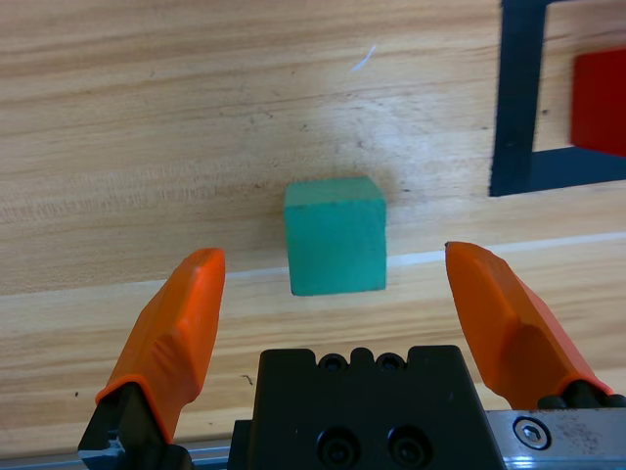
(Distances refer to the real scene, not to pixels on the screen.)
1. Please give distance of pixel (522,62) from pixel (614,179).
3.1 inches.
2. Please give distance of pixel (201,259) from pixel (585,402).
4.1 inches.
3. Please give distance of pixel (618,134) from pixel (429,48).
3.3 inches.
